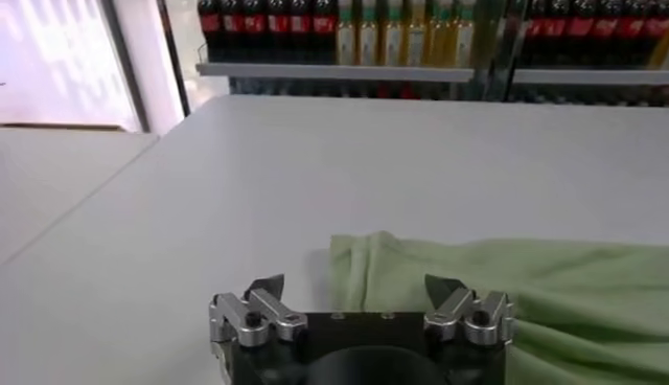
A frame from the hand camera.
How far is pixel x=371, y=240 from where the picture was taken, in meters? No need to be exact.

I'd say 0.28m.

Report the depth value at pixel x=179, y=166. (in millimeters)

Maybe 403mm.

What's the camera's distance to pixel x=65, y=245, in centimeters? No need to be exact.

29cm.

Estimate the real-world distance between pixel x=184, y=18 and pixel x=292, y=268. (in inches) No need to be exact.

roughly 68in

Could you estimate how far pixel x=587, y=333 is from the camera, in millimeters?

222mm from the camera.

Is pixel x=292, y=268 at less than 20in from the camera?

Yes.

